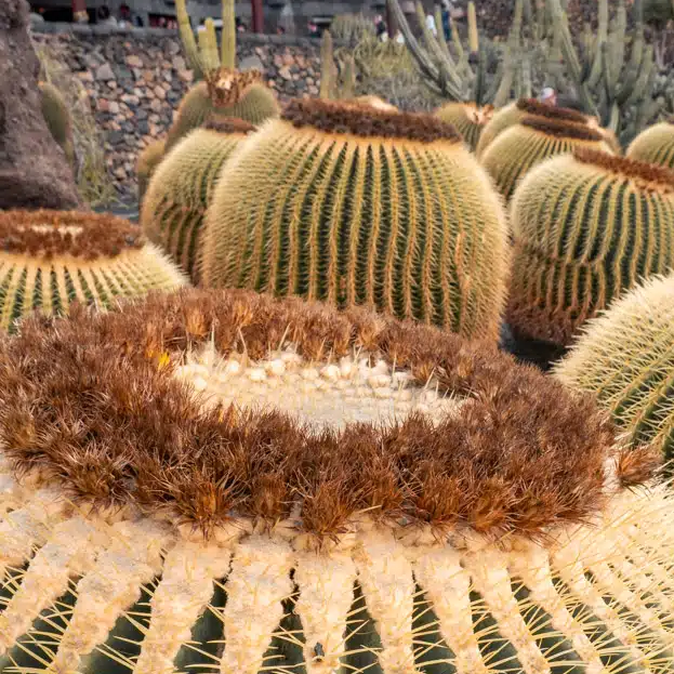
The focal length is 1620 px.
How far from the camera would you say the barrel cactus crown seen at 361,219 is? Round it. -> 3.8 metres
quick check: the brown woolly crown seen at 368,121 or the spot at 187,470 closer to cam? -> the spot at 187,470
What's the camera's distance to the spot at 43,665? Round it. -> 2.6 metres
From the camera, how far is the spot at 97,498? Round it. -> 2.6 metres
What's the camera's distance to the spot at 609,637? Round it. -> 2.7 metres
